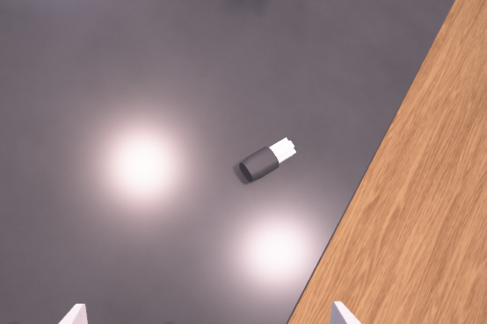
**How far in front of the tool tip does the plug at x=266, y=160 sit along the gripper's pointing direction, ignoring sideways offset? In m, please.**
0.120 metres

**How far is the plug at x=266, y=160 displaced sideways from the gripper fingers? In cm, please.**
3.7 centimetres right

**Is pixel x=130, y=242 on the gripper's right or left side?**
left

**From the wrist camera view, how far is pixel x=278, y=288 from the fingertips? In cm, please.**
11.0 centimetres

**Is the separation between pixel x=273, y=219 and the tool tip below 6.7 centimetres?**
no

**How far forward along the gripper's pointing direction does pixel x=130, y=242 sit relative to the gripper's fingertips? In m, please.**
0.091 metres

